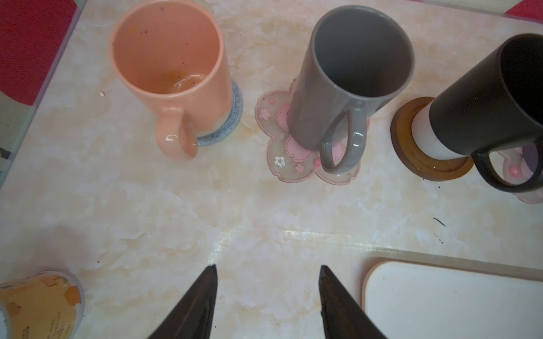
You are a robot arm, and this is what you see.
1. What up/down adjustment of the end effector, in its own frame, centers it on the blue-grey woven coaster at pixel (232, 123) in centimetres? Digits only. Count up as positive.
2.5
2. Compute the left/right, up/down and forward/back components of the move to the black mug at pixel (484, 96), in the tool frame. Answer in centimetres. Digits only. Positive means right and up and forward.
18.9, 6.4, 11.0
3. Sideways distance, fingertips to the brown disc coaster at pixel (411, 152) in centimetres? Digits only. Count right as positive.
18.3
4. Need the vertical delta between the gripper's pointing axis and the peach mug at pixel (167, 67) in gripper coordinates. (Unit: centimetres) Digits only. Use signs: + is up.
8.4
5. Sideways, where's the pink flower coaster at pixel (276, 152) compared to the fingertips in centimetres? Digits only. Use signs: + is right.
1.0
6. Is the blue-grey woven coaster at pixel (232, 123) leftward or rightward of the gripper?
left
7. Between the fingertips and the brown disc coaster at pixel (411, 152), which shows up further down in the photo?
the fingertips
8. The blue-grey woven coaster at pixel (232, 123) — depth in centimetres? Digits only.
24.1
